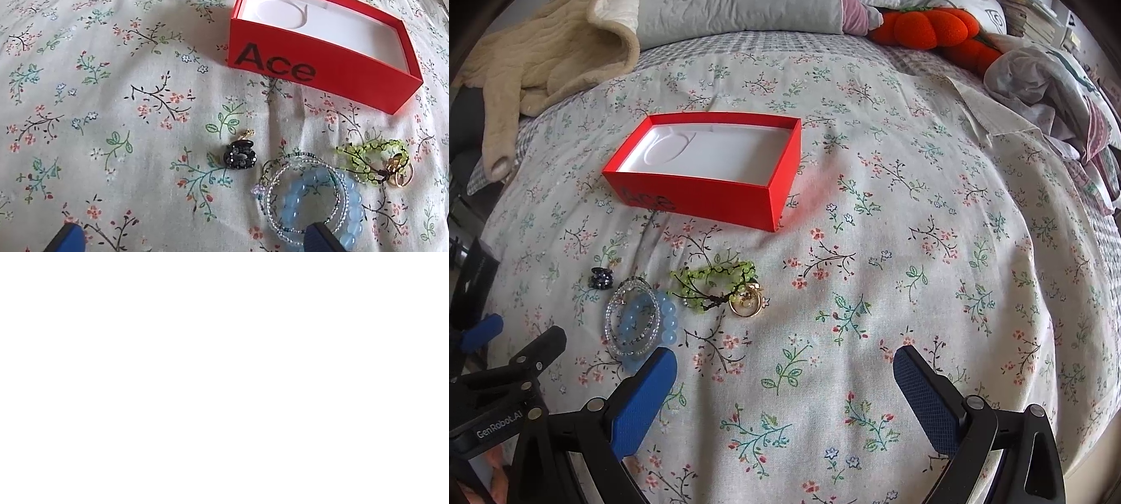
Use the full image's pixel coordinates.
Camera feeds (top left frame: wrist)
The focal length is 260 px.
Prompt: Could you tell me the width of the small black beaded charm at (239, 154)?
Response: Approximately 2.4 centimetres.

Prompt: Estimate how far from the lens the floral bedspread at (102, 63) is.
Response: Approximately 23.2 centimetres.

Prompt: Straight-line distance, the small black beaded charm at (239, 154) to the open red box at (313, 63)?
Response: Approximately 10.0 centimetres.

